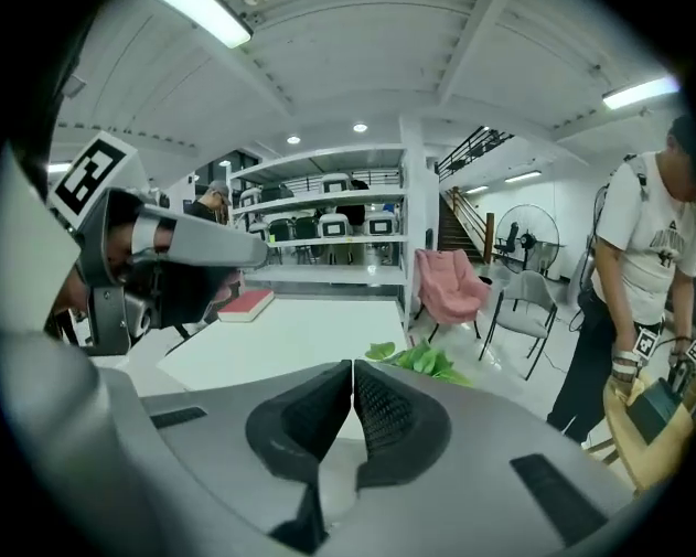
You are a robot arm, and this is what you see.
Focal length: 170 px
### Tell me how far into the scene point (446, 140) sits, measured from the camera. Measure in m. Tell me briefly.
Approximately 4.53 m.

### Under 3 m from the camera, point (391, 182)?
No.

### Quick one: depth of point (458, 325)? Measure in m. Tell me briefly.
1.77 m or so.

